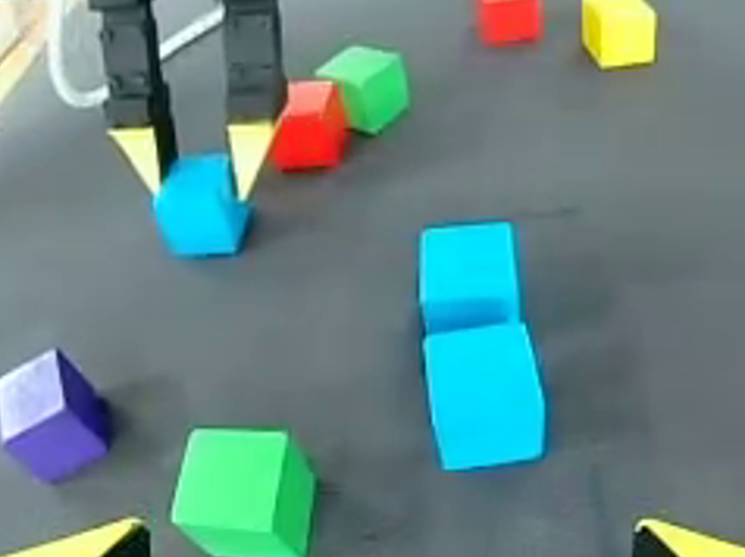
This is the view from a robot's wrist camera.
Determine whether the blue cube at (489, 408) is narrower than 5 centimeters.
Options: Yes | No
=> Yes
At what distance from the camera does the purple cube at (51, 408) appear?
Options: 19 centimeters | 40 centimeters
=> 19 centimeters
